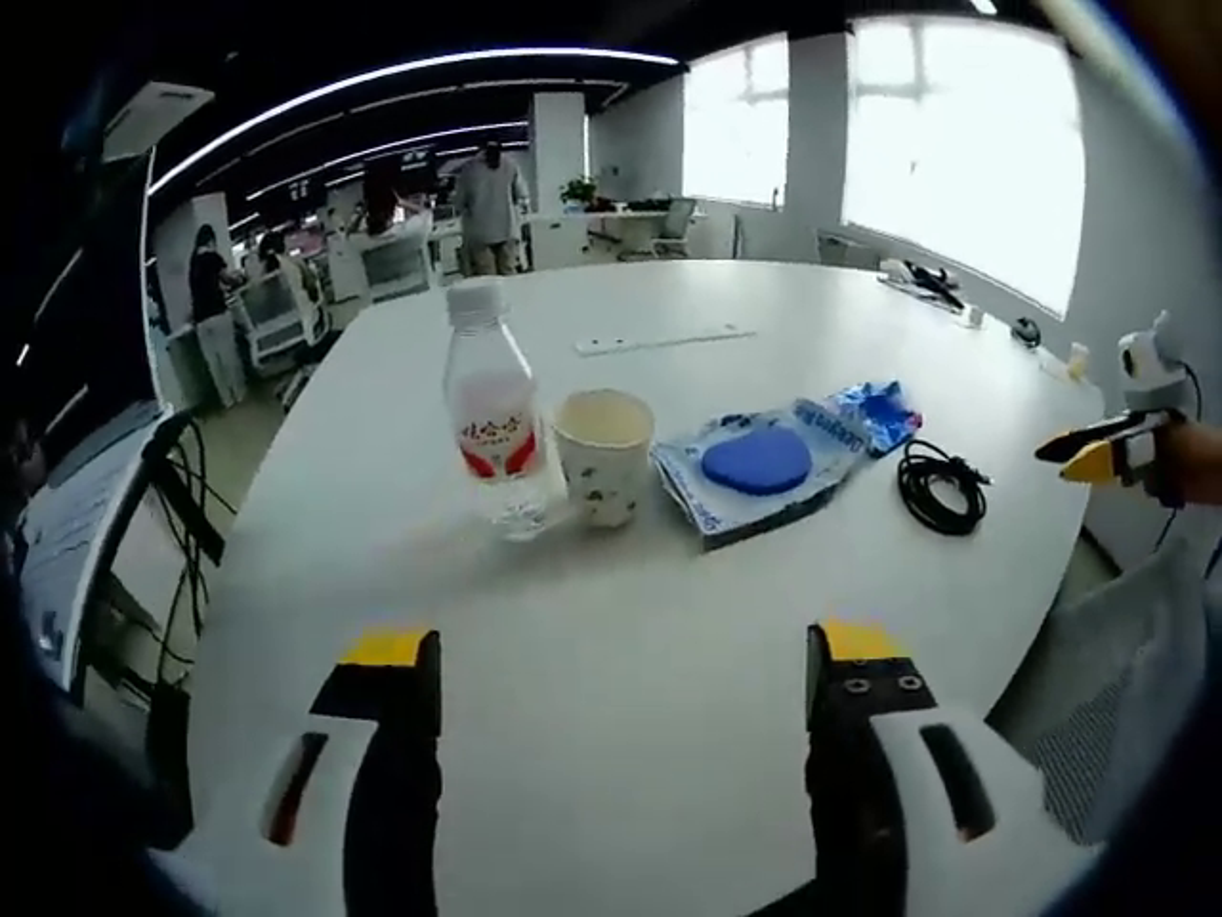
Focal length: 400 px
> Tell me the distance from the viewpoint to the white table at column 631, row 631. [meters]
approximately 0.226 meters
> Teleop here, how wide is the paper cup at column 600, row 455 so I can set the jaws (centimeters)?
approximately 5.5 centimeters
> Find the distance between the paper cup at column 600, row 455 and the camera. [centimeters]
approximately 24.5 centimeters
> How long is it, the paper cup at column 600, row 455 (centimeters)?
approximately 9.8 centimeters
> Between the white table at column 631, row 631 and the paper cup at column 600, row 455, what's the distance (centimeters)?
approximately 10.9 centimeters
